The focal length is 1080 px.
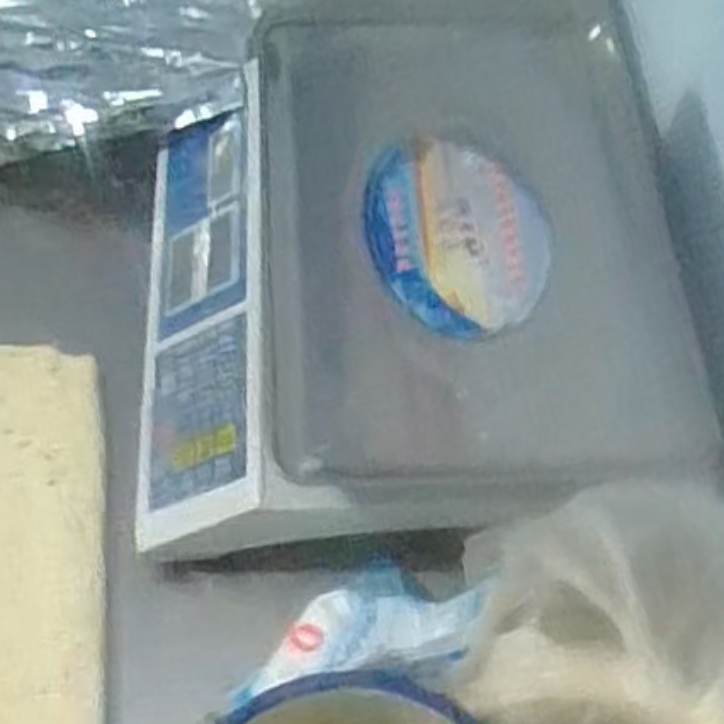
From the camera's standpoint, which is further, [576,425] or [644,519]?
[576,425]

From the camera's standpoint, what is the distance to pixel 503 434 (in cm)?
57.4

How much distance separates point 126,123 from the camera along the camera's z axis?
746mm

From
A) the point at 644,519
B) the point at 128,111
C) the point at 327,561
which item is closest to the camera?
the point at 644,519

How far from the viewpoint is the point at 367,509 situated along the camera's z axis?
1.907 ft

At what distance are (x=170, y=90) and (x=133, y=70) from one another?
0.127 feet

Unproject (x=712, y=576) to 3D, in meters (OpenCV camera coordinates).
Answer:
(0.157, 0.097, 0.494)

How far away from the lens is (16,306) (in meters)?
0.836

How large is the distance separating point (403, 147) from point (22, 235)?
12.48 inches

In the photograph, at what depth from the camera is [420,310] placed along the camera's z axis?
612mm

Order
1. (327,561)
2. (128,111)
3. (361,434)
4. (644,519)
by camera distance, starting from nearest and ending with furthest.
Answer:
(644,519)
(361,434)
(327,561)
(128,111)

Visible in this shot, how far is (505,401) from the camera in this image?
23.03 inches

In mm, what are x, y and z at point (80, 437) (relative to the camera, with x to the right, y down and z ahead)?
(-175, 47, 664)

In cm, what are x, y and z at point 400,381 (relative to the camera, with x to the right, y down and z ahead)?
(2.1, 1.1, 58.7)

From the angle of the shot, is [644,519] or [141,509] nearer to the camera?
[644,519]

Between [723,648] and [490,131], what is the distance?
1.213 feet

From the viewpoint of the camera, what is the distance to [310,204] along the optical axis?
66.8 centimetres

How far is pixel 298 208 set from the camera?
2.200 ft

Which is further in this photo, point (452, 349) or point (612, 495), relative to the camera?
point (452, 349)

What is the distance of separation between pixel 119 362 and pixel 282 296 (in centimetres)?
26.0

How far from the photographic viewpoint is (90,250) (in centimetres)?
81.6

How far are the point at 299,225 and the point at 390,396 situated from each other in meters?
0.139

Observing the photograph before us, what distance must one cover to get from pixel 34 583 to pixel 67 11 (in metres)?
0.440
